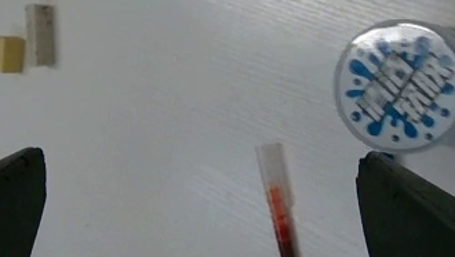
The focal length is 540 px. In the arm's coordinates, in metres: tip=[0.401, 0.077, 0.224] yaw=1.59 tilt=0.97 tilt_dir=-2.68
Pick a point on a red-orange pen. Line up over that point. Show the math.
Red-orange pen: pixel (270, 155)
Going straight down, the gripper lands at: (357, 126)
Error right in the image ≈ -0.081 m
Error up in the image ≈ -0.028 m
Image right, in the arm's axes = (cos(yaw), sin(yaw)) = (cos(1.59), sin(1.59)) = (-0.019, 1.000)
Image up, in the arm's axes = (-sin(yaw), cos(yaw)) = (-1.000, -0.019)
Move = error right × image right + error up × image up = -0.081 × (-0.019, 1.000) + (-0.028) × (-1.000, -0.019) = (0.030, -0.080) m
New position = tip + move = (0.401, 0.077) + (0.030, -0.080) = (0.431, -0.003) m
Distance to move = √(0.030² + (-0.080)²) = 0.085 m
Lined up already (within 0.02 m)? 0.085 ≥ 0.02, so no
